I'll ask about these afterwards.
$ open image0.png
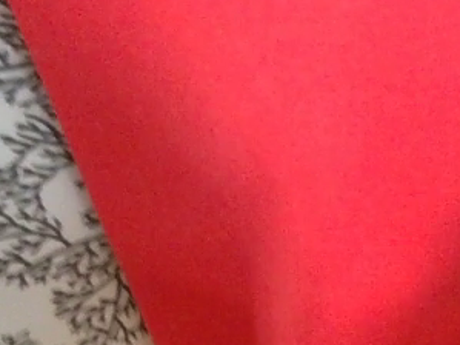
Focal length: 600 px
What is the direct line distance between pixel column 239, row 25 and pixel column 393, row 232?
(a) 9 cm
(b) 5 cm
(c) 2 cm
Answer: b
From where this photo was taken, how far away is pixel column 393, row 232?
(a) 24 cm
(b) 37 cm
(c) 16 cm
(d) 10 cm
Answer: d
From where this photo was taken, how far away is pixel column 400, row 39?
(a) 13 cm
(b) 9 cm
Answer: b
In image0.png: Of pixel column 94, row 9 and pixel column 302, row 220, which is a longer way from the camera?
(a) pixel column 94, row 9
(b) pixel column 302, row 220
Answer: b
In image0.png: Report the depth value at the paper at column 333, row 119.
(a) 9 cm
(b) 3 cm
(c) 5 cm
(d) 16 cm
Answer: a
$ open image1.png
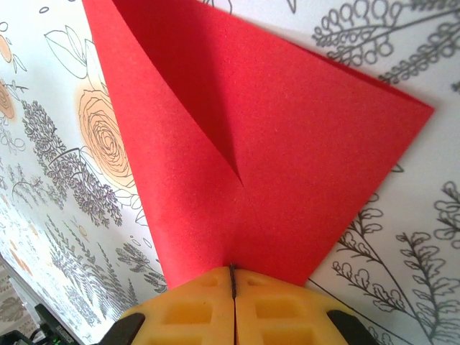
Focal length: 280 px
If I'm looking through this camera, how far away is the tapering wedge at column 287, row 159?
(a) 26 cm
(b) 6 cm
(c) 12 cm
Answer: b
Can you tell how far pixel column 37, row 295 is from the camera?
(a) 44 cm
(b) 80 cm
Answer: a
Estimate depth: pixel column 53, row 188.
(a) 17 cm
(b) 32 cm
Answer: a
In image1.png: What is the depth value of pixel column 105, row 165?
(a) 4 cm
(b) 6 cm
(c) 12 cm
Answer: c
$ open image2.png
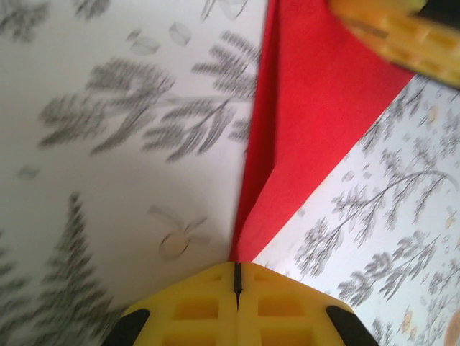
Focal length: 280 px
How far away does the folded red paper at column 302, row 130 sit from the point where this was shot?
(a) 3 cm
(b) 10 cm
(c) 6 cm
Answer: b
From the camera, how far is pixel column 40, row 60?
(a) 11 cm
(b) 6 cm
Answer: b
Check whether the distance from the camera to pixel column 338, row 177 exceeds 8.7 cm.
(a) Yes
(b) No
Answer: a
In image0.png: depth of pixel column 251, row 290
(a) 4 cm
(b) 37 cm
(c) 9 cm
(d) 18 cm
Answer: c
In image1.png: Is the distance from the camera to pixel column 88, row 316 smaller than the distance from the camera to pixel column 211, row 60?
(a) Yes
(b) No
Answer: b
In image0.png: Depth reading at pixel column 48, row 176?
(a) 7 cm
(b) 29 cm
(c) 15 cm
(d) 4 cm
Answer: a
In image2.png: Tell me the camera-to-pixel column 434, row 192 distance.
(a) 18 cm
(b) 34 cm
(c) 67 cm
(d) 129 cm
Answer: a
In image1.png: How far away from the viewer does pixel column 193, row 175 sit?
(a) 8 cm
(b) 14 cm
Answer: a
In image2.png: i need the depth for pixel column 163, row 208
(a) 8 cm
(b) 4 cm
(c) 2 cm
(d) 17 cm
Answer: a
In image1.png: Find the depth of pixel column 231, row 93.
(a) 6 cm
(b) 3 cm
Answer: a
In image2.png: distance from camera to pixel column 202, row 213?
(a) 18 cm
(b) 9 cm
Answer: b
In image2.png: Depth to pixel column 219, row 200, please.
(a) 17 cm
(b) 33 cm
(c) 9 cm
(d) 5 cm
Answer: c
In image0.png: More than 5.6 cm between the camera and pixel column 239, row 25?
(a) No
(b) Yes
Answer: b
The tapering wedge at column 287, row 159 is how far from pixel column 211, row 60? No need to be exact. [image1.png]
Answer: 3 cm
